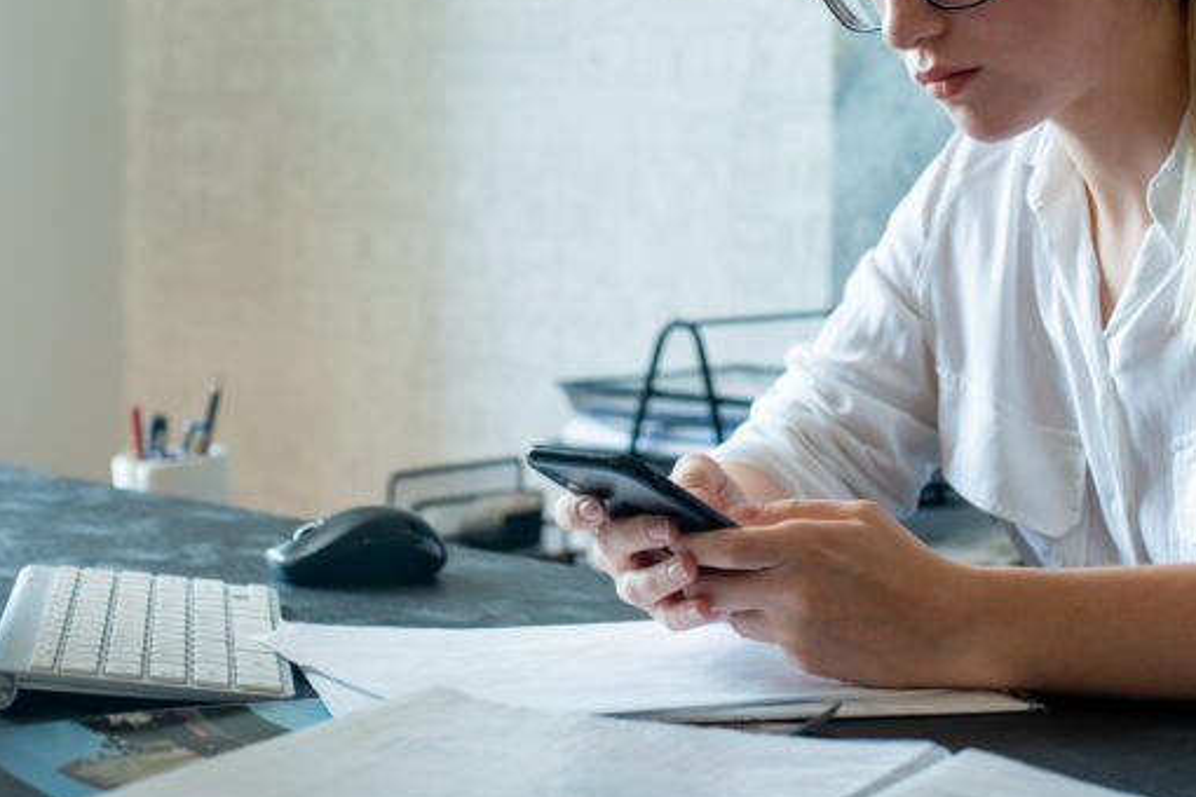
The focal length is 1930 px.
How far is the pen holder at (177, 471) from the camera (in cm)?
180.5
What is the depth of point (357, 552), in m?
1.242
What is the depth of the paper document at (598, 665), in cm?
98.5
